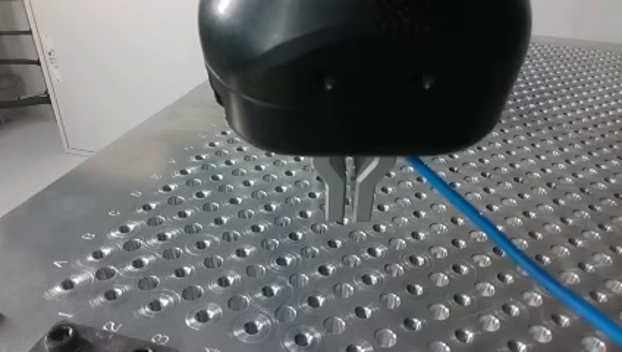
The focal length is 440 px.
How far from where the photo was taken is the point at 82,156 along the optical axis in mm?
1615

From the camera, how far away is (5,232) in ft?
0.695

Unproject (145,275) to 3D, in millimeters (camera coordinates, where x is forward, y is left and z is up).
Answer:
(194, 74, -37)

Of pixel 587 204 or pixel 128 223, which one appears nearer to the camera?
pixel 128 223

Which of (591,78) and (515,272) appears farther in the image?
(591,78)

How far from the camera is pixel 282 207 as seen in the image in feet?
0.802

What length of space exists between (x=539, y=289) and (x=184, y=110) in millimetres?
274

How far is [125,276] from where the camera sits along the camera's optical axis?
19.2 centimetres

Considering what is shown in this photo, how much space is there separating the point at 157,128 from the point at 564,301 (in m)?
0.270

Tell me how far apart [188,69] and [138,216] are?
3.971 ft

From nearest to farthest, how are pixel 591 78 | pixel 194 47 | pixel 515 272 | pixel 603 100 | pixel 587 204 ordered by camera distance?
pixel 515 272, pixel 587 204, pixel 603 100, pixel 591 78, pixel 194 47

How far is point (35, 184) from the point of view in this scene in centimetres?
145.3

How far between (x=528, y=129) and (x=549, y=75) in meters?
0.179

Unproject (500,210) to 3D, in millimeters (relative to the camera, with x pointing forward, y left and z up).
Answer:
(255, -105, -12)

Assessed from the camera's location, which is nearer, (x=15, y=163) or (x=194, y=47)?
(x=194, y=47)

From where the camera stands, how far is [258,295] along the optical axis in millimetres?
188

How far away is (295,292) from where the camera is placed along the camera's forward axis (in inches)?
7.49

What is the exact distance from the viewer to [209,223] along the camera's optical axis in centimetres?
22.8

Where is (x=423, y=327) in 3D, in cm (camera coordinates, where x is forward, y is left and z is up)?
(17.8, -4.3, -5.5)

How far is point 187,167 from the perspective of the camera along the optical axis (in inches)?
10.80

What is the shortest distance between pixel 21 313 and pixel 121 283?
0.120ft

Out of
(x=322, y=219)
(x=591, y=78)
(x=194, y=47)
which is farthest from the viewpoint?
(x=194, y=47)

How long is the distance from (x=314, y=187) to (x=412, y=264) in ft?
0.265
